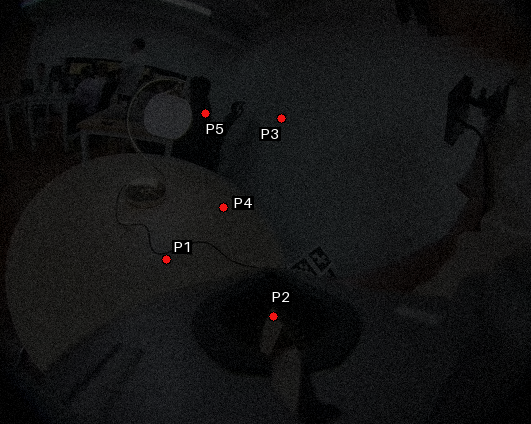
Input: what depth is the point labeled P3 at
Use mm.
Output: 979 millimetres.
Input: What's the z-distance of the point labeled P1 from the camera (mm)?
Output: 323 millimetres.
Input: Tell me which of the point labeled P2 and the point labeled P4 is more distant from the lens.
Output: The point labeled P4.
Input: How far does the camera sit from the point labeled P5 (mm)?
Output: 1054 millimetres.
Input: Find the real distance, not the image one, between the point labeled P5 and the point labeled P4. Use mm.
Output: 1079 millimetres.
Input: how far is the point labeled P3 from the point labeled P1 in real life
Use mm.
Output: 1184 millimetres.
